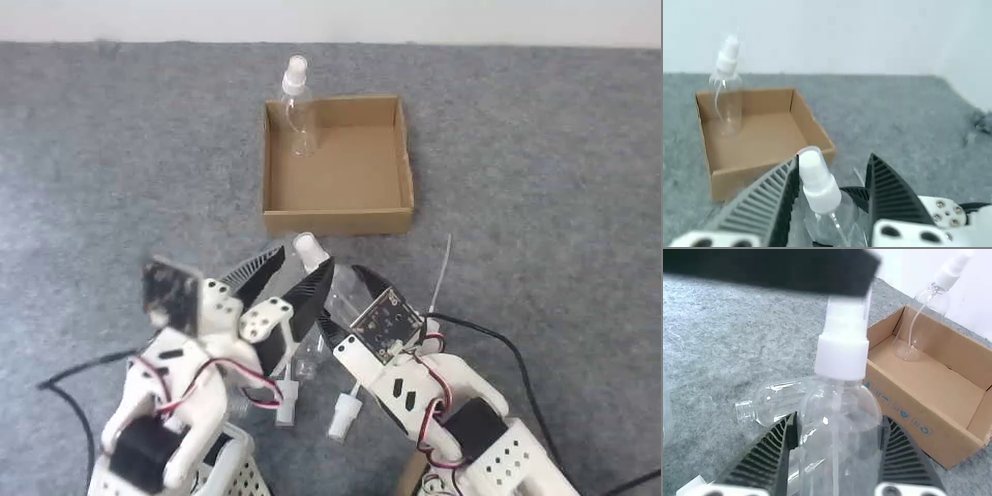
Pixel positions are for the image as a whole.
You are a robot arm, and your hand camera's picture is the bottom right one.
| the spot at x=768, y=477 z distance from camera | 0.090 meters |
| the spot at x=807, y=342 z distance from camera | 0.361 meters |
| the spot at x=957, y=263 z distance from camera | 0.267 meters |
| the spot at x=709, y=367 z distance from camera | 0.288 meters |
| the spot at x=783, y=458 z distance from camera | 0.105 meters |
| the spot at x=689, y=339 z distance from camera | 0.317 meters |
